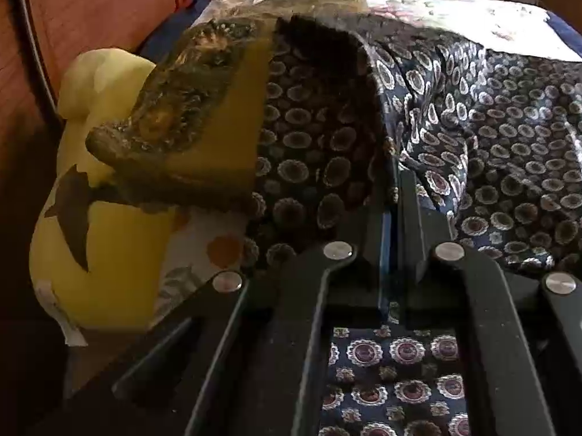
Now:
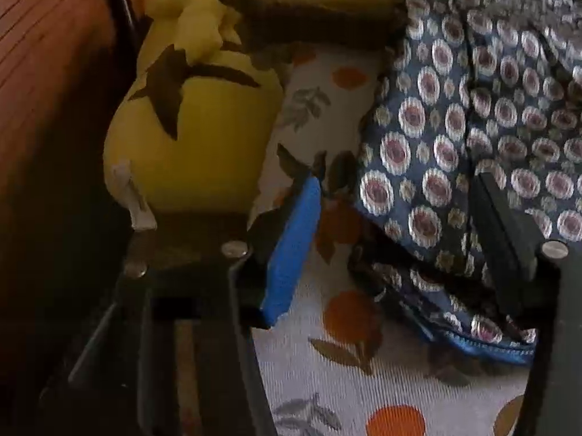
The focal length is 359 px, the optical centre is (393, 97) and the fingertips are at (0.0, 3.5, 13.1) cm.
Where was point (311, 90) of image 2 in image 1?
[184, 270]
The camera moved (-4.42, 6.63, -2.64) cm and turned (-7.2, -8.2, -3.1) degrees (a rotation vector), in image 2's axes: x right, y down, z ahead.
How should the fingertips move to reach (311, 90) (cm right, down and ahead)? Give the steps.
Same point in image 1: (184, 270)
Lens distortion: too large to triangulate
Depth ≈ 19.9 cm
Right of the camera = (x - centre x) · depth / focal length = (311 - 393) · 19.9 / 359 = -4.5 cm
Down from the camera = (y - centre y) · depth / focal length = (90 - 97) · 19.9 / 359 = -0.4 cm
From the fingertips = (right, down, depth) - fingertips = (-4.5, -0.4, 19.9) - (0.0, 3.5, 13.1) = (-4.5, -3.9, 6.8) cm
If I closed now, would that point be between the fingertips? no
